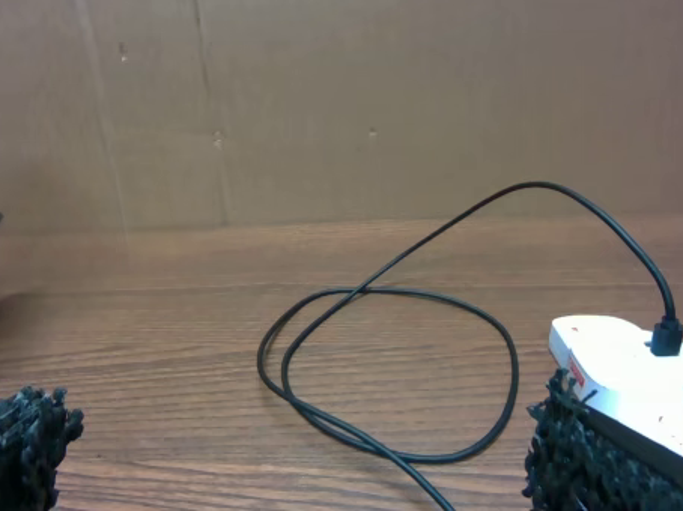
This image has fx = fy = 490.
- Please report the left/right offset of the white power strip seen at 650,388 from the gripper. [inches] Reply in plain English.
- Relative to the jaws, the side-to-side position of the white power strip seen at 650,388 is 7.5 inches right.
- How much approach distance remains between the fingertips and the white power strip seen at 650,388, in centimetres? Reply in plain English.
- The approach depth from the fingertips to the white power strip seen at 650,388 is about 13.9 centimetres.
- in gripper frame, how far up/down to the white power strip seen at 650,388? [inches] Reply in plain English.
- The TCP, moving up or down in the gripper's own frame to center on the white power strip seen at 650,388, needs to go 4.6 inches down.
